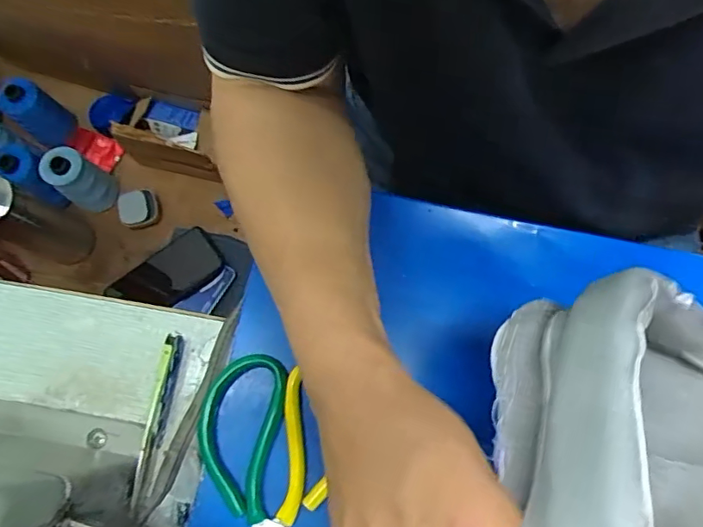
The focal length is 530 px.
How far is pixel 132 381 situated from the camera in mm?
396

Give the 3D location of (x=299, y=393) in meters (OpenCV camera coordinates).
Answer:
(-0.035, 0.088, 0.360)

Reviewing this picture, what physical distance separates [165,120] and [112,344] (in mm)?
462

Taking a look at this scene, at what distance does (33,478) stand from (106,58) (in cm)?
55.2

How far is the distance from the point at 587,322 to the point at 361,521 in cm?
11.9

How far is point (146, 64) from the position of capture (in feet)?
2.40

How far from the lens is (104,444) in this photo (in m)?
0.37

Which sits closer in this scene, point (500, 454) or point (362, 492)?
point (362, 492)

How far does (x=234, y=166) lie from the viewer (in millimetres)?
301

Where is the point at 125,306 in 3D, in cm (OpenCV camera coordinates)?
(-17.2, 3.3, 41.1)

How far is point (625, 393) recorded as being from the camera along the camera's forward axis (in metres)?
0.19

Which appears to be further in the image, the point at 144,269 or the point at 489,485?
the point at 144,269

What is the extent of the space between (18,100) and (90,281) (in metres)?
0.25

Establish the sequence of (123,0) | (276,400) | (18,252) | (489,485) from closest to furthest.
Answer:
(489,485) → (276,400) → (123,0) → (18,252)

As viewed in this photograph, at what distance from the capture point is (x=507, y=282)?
0.40 m

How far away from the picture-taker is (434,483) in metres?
0.19

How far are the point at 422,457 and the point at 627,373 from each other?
0.08m

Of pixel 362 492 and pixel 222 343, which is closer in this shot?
pixel 362 492

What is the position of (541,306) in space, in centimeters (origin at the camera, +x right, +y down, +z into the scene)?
(9.3, 2.1, 25.5)

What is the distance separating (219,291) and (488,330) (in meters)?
0.50

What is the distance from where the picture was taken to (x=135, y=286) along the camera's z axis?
79.5 cm

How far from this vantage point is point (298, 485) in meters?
0.34

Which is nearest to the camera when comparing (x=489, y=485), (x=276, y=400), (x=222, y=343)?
(x=489, y=485)
